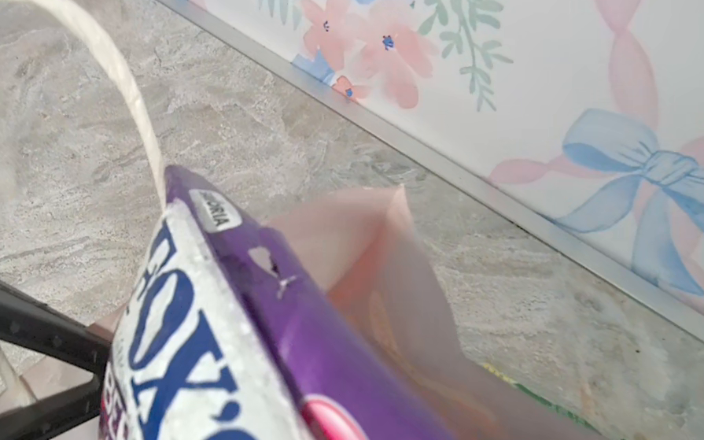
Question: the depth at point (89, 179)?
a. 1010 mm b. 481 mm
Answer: b.

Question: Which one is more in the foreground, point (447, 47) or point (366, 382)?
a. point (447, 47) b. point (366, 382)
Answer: b.

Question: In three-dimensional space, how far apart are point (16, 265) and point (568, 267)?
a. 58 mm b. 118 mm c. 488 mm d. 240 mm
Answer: c.

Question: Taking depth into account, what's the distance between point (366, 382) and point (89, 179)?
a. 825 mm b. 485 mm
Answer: b.

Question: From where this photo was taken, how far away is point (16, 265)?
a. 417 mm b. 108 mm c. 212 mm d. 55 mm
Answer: a.

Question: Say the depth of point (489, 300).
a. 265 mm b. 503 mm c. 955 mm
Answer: b.

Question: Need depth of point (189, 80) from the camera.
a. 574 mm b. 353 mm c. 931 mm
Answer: a.

